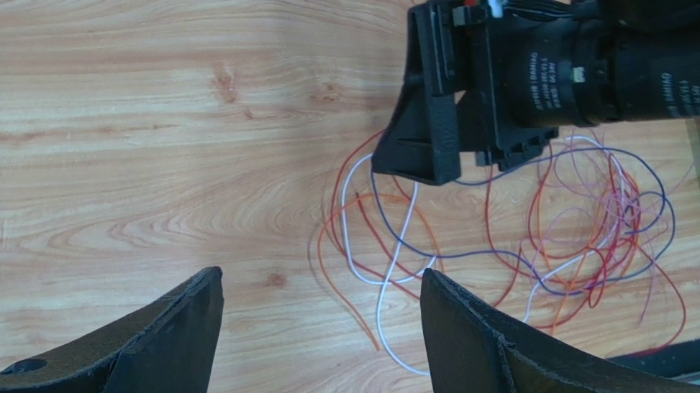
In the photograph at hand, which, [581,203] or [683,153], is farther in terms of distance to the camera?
[683,153]

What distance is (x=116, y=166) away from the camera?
359 millimetres

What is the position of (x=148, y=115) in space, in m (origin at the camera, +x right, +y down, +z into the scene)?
(-0.164, -0.066, 0.374)

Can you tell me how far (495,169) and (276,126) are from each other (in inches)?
8.35

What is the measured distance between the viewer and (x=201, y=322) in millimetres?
116

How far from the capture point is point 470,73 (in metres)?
0.275

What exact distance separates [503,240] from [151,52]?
0.354 m

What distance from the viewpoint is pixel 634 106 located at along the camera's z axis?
0.747ft

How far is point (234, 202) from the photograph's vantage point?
38.0 cm

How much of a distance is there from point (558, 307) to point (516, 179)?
12.8 centimetres

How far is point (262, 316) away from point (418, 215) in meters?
0.164

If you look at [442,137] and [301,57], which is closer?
[442,137]

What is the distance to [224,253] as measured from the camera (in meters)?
0.370

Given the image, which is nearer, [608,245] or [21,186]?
[21,186]

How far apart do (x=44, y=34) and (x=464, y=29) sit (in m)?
0.324

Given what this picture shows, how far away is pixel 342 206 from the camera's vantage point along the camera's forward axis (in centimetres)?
40.4

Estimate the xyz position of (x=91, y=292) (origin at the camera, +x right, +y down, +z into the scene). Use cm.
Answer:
(-19.5, 7.2, 33.6)

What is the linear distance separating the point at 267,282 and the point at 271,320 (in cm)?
3.0

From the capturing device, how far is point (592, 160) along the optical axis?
0.493 m

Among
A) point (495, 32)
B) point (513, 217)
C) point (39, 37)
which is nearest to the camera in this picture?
point (495, 32)

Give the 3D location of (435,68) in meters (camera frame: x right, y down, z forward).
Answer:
(0.047, -0.071, 0.267)

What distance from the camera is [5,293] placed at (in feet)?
1.048

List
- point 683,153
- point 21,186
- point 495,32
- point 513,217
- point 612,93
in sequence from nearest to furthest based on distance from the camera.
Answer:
point 612,93 → point 495,32 → point 21,186 → point 513,217 → point 683,153
